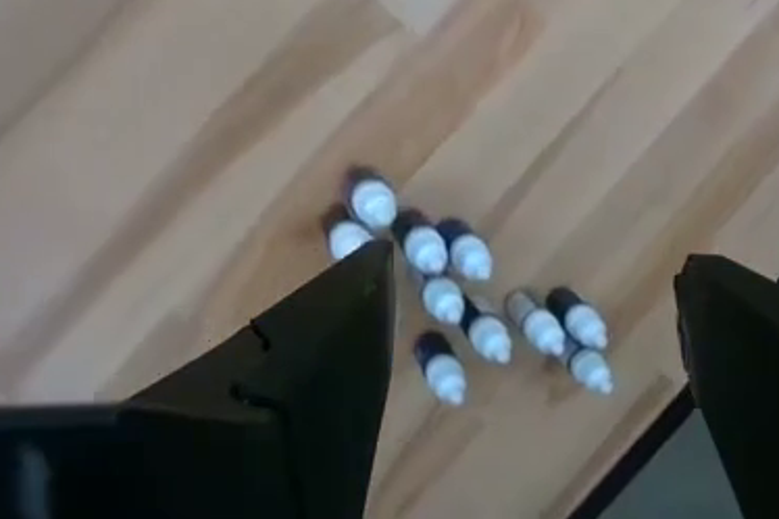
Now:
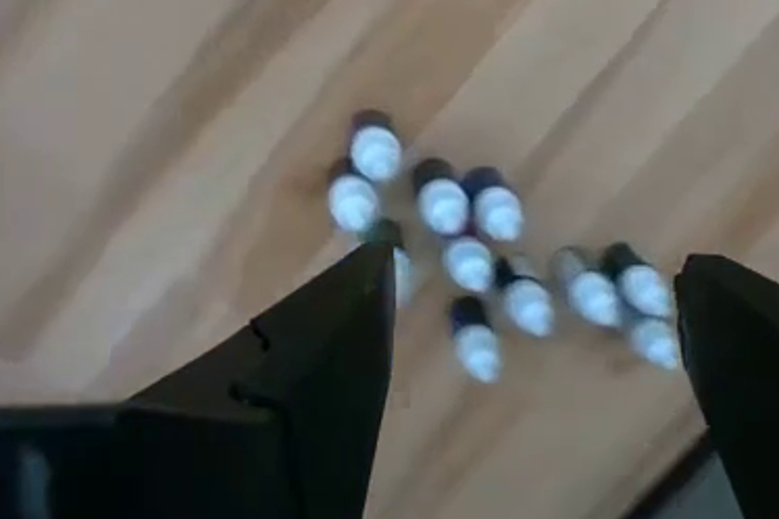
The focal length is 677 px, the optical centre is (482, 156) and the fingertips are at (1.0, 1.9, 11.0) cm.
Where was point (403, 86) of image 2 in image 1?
[393, 146]
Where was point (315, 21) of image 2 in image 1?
[323, 88]
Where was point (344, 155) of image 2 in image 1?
[341, 204]
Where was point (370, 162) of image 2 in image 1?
[372, 209]
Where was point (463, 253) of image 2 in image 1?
[440, 290]
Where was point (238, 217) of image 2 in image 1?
[235, 258]
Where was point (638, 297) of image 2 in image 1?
[581, 331]
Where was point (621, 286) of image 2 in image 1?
[567, 322]
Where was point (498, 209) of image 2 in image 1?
[473, 253]
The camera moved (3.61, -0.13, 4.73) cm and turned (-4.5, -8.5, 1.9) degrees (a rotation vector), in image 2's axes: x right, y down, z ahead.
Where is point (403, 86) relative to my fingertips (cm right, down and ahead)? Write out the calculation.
In image 1: (393, 146)
Lens distortion: small
With the camera's turn undone = (393, 146) rotated by (4.5, 8.5, -1.9) degrees = (493, 94)
Parallax in x = 493 - 403 = 90 px
Pixels from centre = 493 - 482 = 11 px
Depth = (focal length · move right - pixels from centre · move ahead) / parallax = (677 · 3.61 - 11 · 4.73) / 90 = (2443.97 - 52.03) / 90 = 2391.94 / 90 = 26.6 cm
Right of the camera = (x - centre x) · depth / focal length = (403 - 482) · 26.6 / 677 = -3.1 cm
Down from the camera = (y - centre y) · depth / focal length = (86 - 156) · 26.6 / 677 = -2.8 cm
Offset = (right, down, depth) - fingertips = (-3.1, -2.8, 26.6) - (1.0, 1.9, 11.0) = (-4.1, -4.7, 15.6) cm
Between the fingers? no
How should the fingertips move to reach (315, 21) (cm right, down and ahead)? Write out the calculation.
In image 1: (323, 88)
Lens distortion: small
With the camera's turn undone = (323, 88) rotated by (4.5, 8.5, -1.9) degrees = (422, 40)
Parallax in x = 422 - 315 = 107 px
Pixels from centre = 422 - 482 = -60 px
Depth = (focal length · move right - pixels from centre · move ahead) / parallax = (677 · 3.61 - (-60) · 4.73) / 107 = (2443.97 - (-283.8)) / 107 = 2727.77 / 107 = 25.5 cm
Right of the camera = (x - centre x) · depth / focal length = (315 - 482) · 25.5 / 677 = -6.3 cm
Down from the camera = (y - centre y) · depth / focal length = (21 - 156) · 25.5 / 677 = -5.1 cm
Offset = (right, down, depth) - fingertips = (-6.3, -5.1, 25.5) - (1.0, 1.9, 11.0) = (-7.3, -7.0, 14.5) cm
Between the fingers? no
